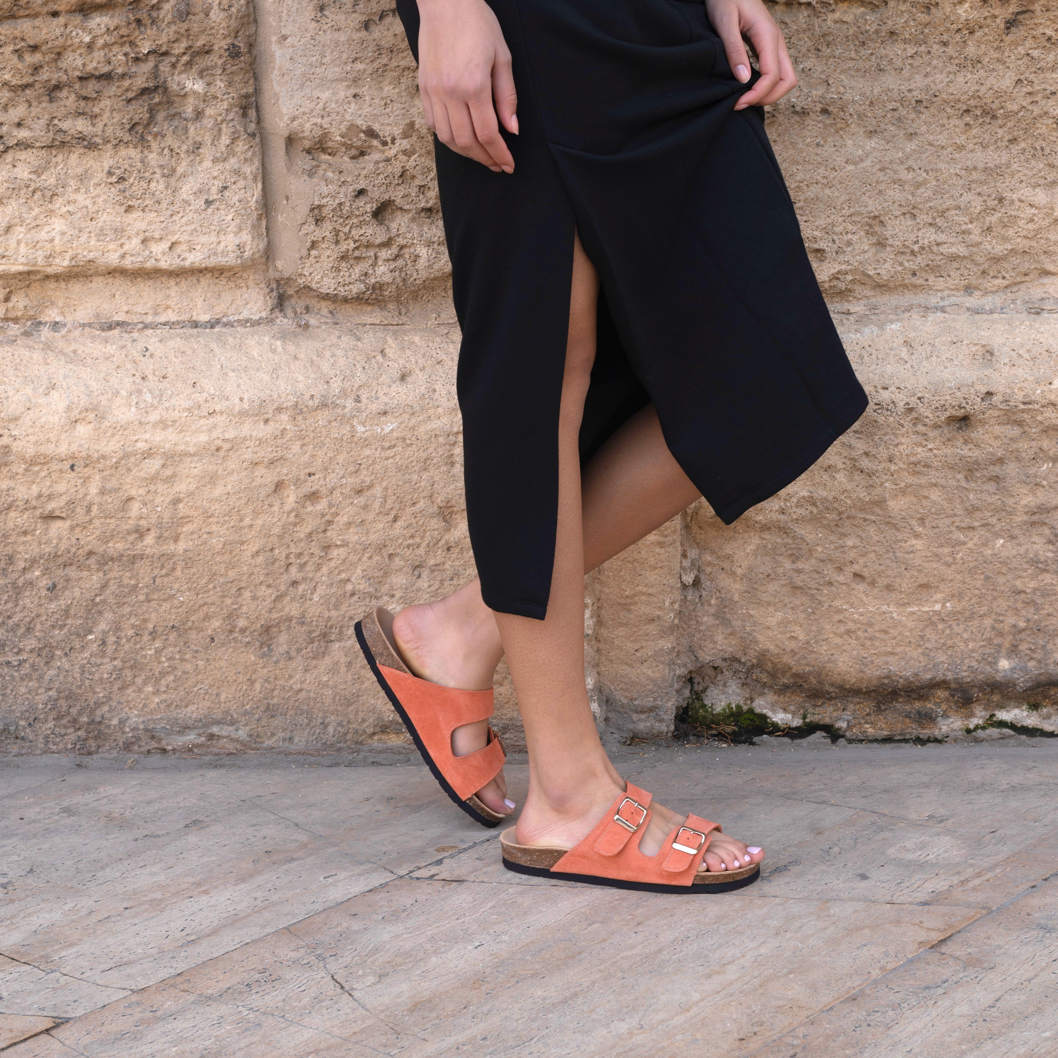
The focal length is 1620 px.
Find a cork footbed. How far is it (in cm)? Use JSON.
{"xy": [552, 856], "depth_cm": 154.1}
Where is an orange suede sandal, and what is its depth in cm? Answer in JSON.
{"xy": [626, 857], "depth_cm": 151.8}
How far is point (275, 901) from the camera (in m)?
1.513
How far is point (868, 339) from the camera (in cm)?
180.6
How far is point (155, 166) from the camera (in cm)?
175.9
